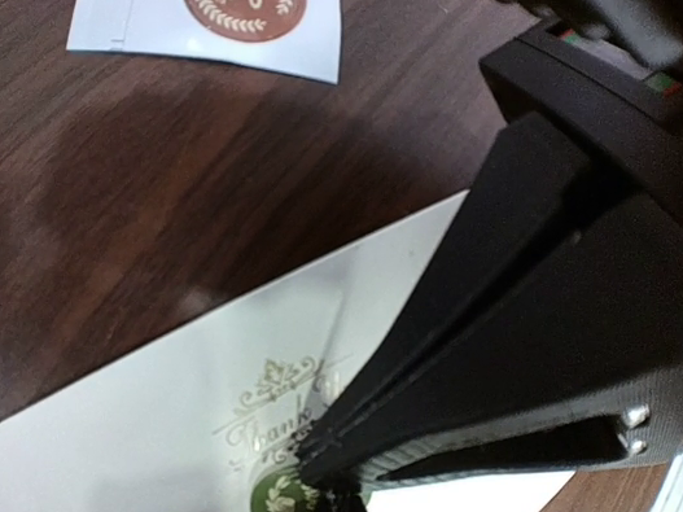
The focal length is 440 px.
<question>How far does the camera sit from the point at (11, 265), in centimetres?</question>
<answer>Approx. 7.1 cm.</answer>
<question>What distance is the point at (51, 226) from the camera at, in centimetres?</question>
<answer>Approx. 7.5 cm.</answer>
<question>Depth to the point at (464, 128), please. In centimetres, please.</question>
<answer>Approx. 12.2 cm.</answer>
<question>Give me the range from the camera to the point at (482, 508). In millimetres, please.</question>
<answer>Approx. 114 mm.</answer>
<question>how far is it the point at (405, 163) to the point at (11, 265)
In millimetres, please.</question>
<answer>Approx. 96 mm.</answer>
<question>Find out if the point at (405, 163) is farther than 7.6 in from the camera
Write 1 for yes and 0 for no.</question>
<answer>0</answer>
